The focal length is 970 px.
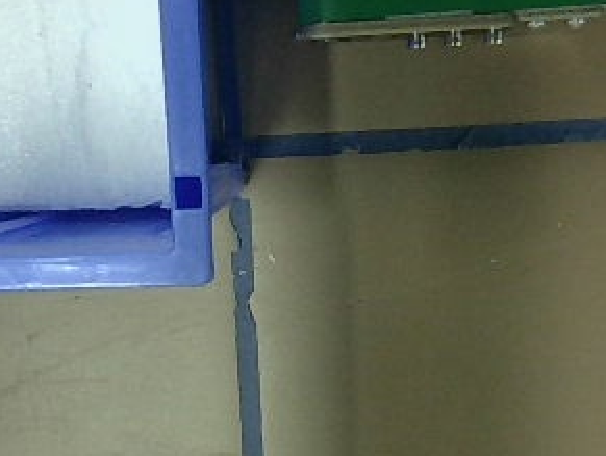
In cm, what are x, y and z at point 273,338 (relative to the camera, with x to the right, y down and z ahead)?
(-1.4, 5.2, 45.0)

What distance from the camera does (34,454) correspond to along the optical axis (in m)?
0.46

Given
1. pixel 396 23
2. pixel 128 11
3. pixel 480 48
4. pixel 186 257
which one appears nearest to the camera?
pixel 186 257

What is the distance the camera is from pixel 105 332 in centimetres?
45.1

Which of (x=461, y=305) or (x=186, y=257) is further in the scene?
(x=461, y=305)

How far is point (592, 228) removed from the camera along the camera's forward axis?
44.4 cm

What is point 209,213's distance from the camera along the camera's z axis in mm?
306

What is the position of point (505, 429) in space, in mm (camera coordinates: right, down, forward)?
(96, 96, 453)

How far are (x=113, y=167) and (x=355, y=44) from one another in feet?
0.39

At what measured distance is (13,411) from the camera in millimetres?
455

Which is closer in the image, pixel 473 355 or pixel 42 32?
pixel 42 32

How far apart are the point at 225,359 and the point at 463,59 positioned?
0.17 m

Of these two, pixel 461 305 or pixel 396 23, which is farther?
pixel 461 305

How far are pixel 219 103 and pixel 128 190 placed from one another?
6.1 cm

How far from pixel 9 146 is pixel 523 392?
256 mm

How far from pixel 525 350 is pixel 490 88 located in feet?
0.40

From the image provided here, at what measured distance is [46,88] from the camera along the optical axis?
0.41m

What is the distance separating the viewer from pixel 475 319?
44.8cm

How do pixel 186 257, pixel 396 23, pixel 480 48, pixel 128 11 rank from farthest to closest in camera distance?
pixel 480 48 → pixel 128 11 → pixel 396 23 → pixel 186 257

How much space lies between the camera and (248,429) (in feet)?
1.49

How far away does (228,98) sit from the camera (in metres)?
0.44

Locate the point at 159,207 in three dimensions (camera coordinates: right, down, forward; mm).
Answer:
(-61, -9, 415)

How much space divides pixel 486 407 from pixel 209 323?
0.448 ft
